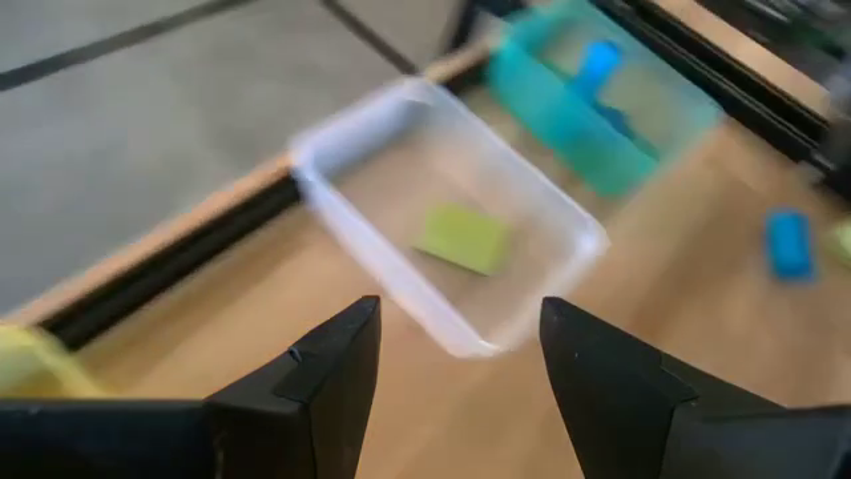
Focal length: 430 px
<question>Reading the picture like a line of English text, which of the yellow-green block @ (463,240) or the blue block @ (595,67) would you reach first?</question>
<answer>the yellow-green block</answer>
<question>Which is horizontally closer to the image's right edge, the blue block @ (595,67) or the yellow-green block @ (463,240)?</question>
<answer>the blue block</answer>
